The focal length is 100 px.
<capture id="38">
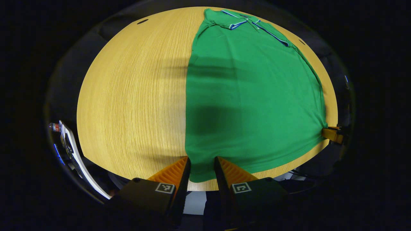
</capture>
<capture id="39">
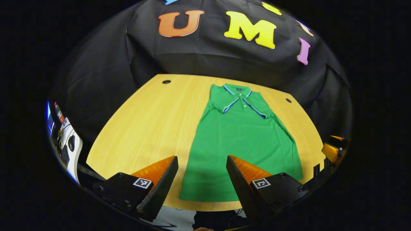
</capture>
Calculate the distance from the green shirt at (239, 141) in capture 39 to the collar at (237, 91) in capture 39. 349 millimetres
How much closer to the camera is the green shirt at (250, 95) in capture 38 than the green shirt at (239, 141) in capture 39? 143 millimetres
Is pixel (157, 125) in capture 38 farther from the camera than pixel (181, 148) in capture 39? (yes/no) no
